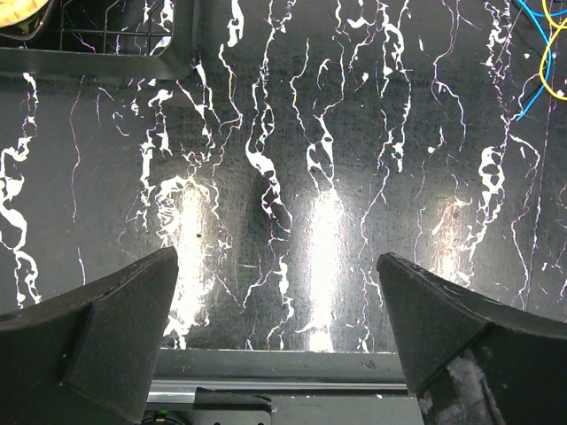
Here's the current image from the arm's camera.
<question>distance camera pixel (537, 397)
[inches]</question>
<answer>2.5 in</answer>
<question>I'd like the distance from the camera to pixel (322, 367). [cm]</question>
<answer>33.3 cm</answer>
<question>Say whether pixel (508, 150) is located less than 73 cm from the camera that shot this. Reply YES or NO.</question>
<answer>YES</answer>
